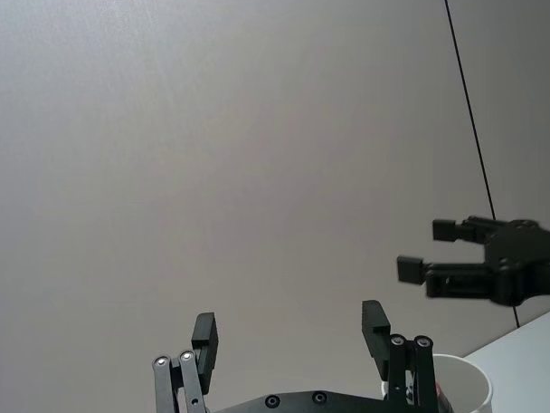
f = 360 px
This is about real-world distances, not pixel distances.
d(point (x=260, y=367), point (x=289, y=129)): 27.9 cm.
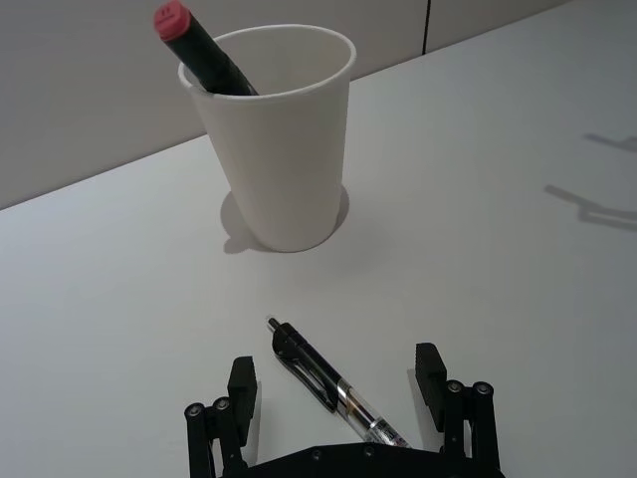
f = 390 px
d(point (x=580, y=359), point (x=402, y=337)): 9.1 cm.
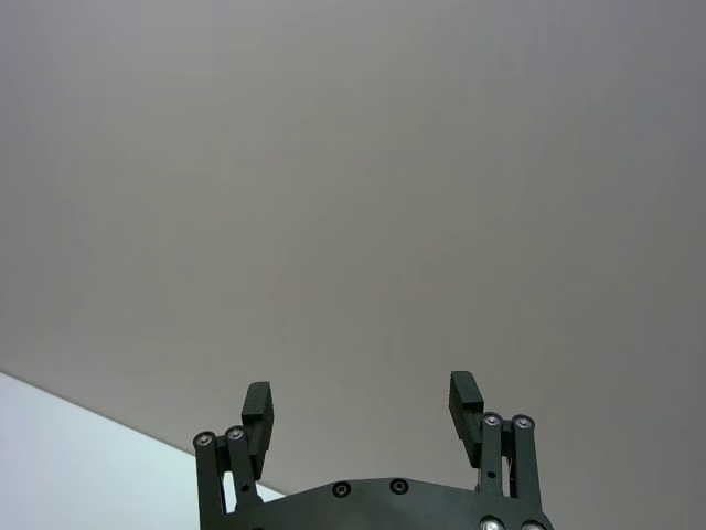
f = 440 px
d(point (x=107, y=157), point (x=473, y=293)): 37.8 cm.
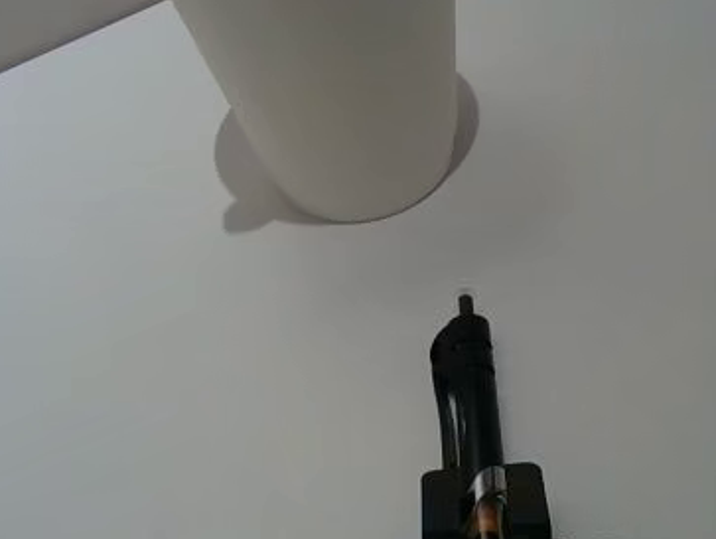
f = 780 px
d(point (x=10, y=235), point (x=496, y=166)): 16.0 cm.
